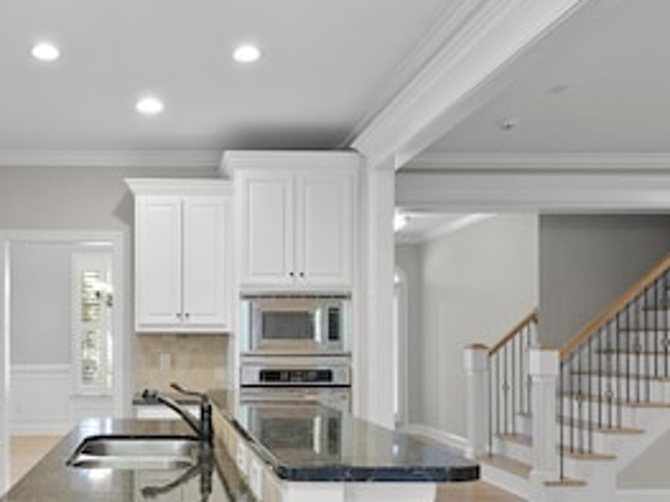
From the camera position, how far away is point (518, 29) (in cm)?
309

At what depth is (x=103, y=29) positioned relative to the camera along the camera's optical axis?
3293 millimetres

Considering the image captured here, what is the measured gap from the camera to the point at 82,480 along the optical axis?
187 centimetres

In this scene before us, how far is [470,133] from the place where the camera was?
5.46m

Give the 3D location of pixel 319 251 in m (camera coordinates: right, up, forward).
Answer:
(-0.13, -0.01, 4.95)

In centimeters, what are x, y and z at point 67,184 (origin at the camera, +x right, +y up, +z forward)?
(-190, 48, 523)

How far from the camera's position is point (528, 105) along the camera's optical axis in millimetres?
4884

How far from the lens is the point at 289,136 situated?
521 cm

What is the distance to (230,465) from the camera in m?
2.28

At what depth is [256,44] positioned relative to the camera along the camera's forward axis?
360 centimetres

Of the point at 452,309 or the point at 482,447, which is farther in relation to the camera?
the point at 452,309

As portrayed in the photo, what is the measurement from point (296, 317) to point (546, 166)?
7.97ft

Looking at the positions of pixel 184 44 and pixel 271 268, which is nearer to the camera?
pixel 184 44

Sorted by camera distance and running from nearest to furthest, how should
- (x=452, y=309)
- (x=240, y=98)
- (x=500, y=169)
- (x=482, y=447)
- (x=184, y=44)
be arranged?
(x=184, y=44), (x=240, y=98), (x=500, y=169), (x=482, y=447), (x=452, y=309)

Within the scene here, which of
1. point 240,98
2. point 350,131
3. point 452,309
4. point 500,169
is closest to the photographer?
point 240,98

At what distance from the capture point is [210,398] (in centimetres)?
282

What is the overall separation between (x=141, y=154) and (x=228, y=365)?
160 cm

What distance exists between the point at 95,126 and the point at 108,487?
3313mm

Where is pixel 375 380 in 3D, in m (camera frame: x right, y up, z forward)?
(0.23, -0.82, 4.87)

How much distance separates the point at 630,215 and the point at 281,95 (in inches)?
182

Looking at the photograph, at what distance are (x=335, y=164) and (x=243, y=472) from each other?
3172 millimetres

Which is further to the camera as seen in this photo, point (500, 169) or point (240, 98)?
point (500, 169)

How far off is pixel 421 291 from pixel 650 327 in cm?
356
